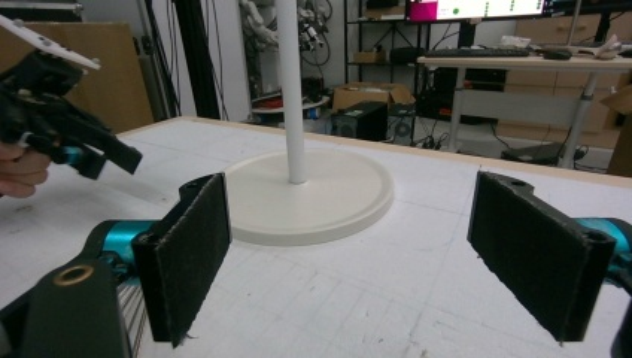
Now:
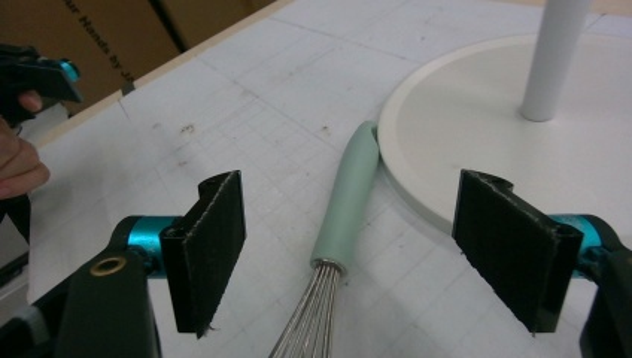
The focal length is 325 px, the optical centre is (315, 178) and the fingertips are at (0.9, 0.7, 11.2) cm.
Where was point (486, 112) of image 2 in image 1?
[272, 182]
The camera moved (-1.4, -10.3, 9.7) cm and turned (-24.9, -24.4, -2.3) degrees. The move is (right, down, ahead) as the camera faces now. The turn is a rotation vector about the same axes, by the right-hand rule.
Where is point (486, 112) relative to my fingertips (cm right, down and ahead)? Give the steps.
In image 1: (272, 182)
Lens distortion: small
Corrected for the turn = (272, 182) rotated by (24.9, 24.4, 2.3) degrees = (422, 28)
Disparity in y = 28 − 112 = -84 px
Pixels from centre = 28 − 178 = -150 px
Depth = (focal length × move down − pixels from centre × move ahead) / disparity = (325 × (-10.3) − (-150) × 9.7) / (-84) = (-3347.5 − (-1455)) / (-84) = -1892.5 / (-84) = 22.5 cm
Right of the camera = (x − centre x) × depth / focal length = (486 − 315) × 22.5 / 325 = 11.8 cm
Down from the camera = (y − centre y) × depth / focal length = (112 − 178) × 22.5 / 325 = -4.6 cm
Offset = (right, down, depth) − fingertips = (11.8, -4.6, 22.5) − (0.9, 0.7, 11.2) = (10.9, -5.3, 11.3) cm
Between the fingers? no
